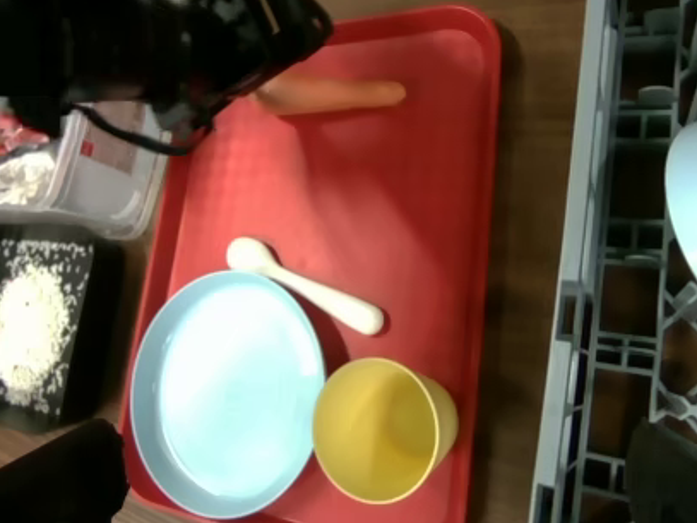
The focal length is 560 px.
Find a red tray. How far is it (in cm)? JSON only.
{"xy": [357, 187], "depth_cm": 44.0}
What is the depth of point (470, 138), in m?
0.410
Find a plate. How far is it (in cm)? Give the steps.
Pixel: (228, 379)
Opposite edges: (205, 515), (246, 273)
Span in pixels = √((246 − 205)² + (515 − 273)²) = 245 px
Physical span ≈ 18.4 cm
Distance = focal length × physical span / span in pixels = 560 × 18.4 / 245 = 42.1 cm
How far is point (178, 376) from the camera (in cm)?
46.8
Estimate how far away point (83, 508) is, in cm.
8.2
